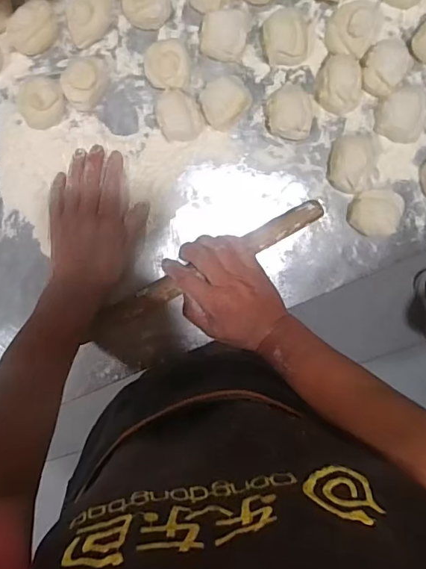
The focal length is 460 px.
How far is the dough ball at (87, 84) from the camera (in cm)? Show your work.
Edge pixels: (84, 56), (84, 111)
Real size ≈ 6.1 cm
Apparent size = 111 − 56 = 55 px
Depth = focal length × real size ÷ apparent size = 460 × 6.1 ÷ 55 = 51.0 cm
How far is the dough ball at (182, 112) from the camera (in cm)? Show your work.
Edge pixels: (178, 90), (178, 142)
Real size ≈ 5.8 cm
Apparent size = 142 − 90 = 52 px
Depth = focal length × real size ÷ apparent size = 460 × 5.8 ÷ 52 = 51.3 cm
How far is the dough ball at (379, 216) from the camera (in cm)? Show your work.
Edge pixels: (346, 213), (403, 213)
Real size ≈ 6.4 cm
Apparent size = 403 − 346 = 57 px
Depth = focal length × real size ÷ apparent size = 460 × 6.4 ÷ 57 = 51.6 cm
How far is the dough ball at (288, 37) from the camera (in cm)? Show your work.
Edge pixels: (285, 7), (285, 67)
Real size ≈ 6.5 cm
Apparent size = 67 − 7 = 60 px
Depth = focal length × real size ÷ apparent size = 460 × 6.5 ÷ 60 = 49.8 cm
